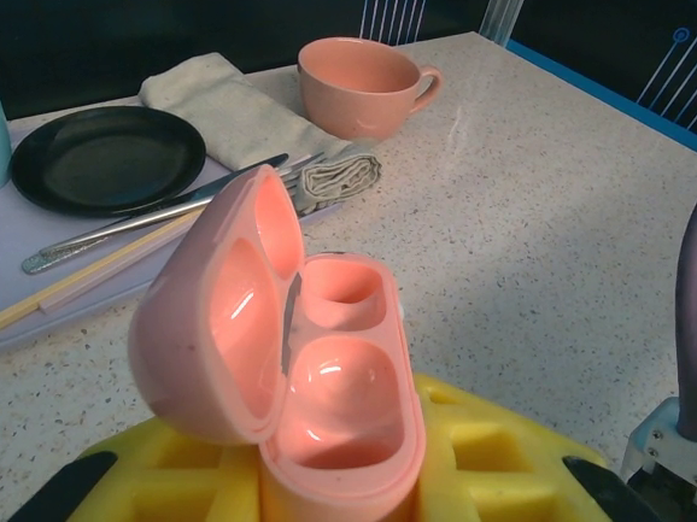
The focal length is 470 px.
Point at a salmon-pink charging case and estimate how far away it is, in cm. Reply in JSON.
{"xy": [273, 347], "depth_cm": 6.5}
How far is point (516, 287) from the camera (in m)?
0.367
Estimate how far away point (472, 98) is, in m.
0.588
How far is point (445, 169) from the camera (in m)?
0.469
